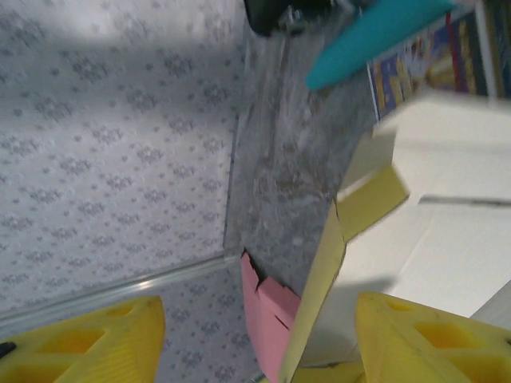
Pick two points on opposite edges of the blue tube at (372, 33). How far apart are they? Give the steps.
Actual size ≈ 2.9 cm
Edge pixels: (362, 17), (384, 51)
Size in pixels = √((384 − 362)² + (51 − 17)²) = 40 px
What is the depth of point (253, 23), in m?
0.300
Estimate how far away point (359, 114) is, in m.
0.287
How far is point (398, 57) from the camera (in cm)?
21.4
